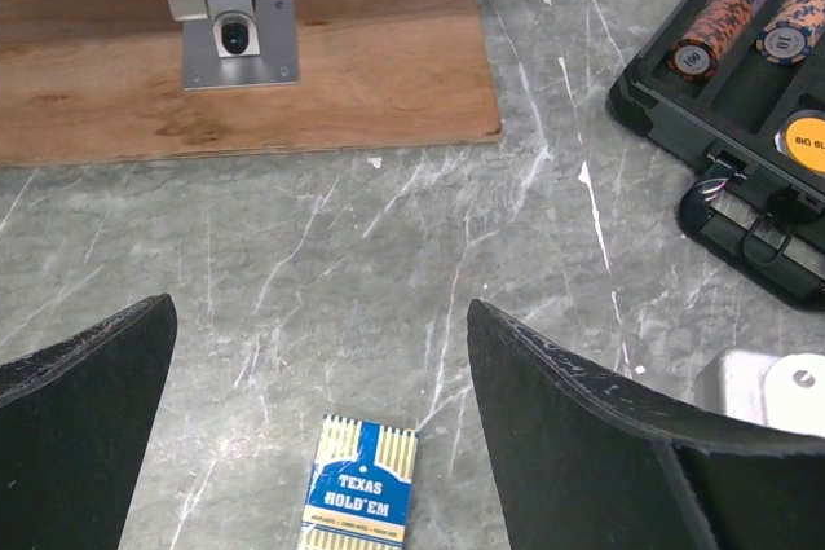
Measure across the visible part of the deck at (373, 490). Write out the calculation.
Real size ≈ 6.7 cm
Opposite edges: (309, 482), (412, 496)
Size in the image = √((412 − 309)² + (496 − 482)²) = 104 px
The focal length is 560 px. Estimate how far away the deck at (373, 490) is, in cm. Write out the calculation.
Distance = focal length × real size ÷ size in the image = 560 × 6.7 ÷ 104 = 36.1 cm
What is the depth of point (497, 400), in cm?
12.0
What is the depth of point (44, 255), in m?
0.433
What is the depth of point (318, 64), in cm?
49.0
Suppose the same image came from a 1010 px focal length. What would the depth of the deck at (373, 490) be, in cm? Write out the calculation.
Distance = focal length × real size ÷ size in the image = 1010 × 6.7 ÷ 104 = 65.1 cm
